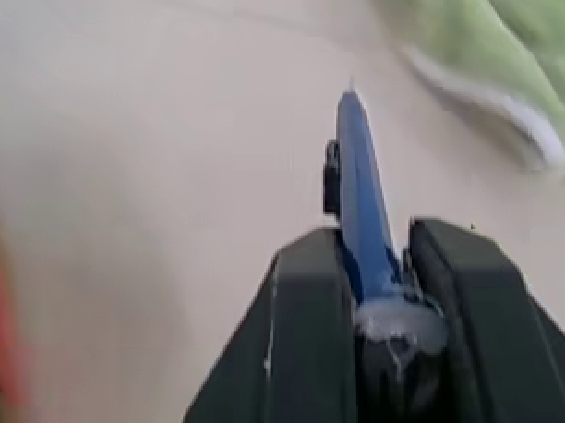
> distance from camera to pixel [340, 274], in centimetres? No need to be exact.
approx. 8 cm
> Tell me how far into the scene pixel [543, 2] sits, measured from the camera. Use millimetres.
approx. 343 mm
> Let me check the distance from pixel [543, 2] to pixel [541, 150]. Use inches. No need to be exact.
approx. 4 in
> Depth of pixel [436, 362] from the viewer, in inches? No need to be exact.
approx. 3 in
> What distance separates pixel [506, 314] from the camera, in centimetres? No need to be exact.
approx. 7 cm
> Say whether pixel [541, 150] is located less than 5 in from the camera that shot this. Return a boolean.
false
